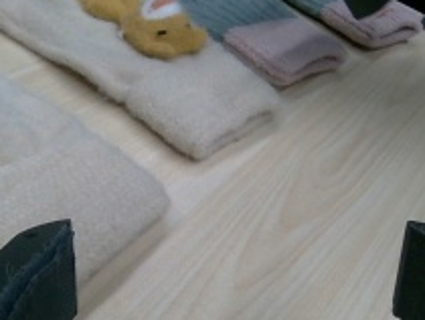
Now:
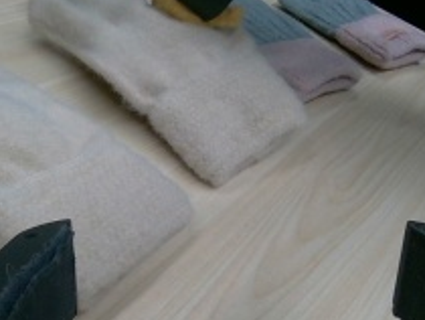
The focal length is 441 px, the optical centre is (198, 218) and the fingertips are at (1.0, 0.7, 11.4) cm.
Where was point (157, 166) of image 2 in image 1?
[131, 155]
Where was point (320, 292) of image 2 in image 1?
[305, 282]
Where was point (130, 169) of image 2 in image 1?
[102, 160]
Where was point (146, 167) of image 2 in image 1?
[119, 157]
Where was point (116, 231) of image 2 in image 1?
[86, 226]
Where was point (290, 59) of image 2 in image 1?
[271, 41]
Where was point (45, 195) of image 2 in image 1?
[10, 190]
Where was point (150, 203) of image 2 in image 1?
[123, 195]
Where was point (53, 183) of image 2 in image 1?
[19, 177]
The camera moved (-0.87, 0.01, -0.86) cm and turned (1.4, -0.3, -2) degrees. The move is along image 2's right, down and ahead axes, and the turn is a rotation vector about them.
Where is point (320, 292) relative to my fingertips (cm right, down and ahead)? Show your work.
Match in image 1: (305, 282)
Lens distortion: small
Without the rotation = (305, 282) rotated by (-1.4, 0.3, 2) degrees = (305, 297)
Shift in x = 305 - 320 = -15 px
Pixels from centre = 305 - 198 = 107 px
Depth = (focal length * move right - pixels from centre * move ahead) / shift = (441 * (-0.87) - 107 * (-0.86)) / (-15) = (-383.67 - (-92.02)) / (-15) = -291.65 / (-15) = 19.4 cm
Right of the camera = (x - centre x) * depth / focal length = (320 - 198) * 19.4 / 441 = 5.4 cm
Down from the camera = (y - centre y) * depth / focal length = (292 - 218) * 19.4 / 441 = 3.3 cm
From the fingertips = (right, down, depth) - fingertips = (5.4, 3.3, 19.4) - (1.0, 0.7, 11.4) = (4.4, 2.6, 8.0) cm
Is that point where the fingertips would close? no
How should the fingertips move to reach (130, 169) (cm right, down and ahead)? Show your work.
Match in image 1: (102, 160)
Lens distortion: small
Without the rotation = (102, 160) rotated by (-1.4, 0.3, 2) degrees = (107, 168)
Shift in x = 107 - 130 = -23 px
Pixels from centre = 107 - 198 = -91 px
Depth = (focal length * move right - pixels from centre * move ahead) / shift = (441 * (-0.87) - (-91) * (-0.86)) / (-23) = (-383.67 - 78.26) / (-23) = -461.93 / (-23) = 20.1 cm
Right of the camera = (x - centre x) * depth / focal length = (130 - 198) * 20.1 / 441 = -3.1 cm
Down from the camera = (y - centre y) * depth / focal length = (169 - 218) * 20.1 / 441 = -2.2 cm
From the fingertips = (right, down, depth) - fingertips = (-3.1, -2.2, 20.1) - (1.0, 0.7, 11.4) = (-4.1, -2.9, 8.7) cm
Is that point where the fingertips would close? no
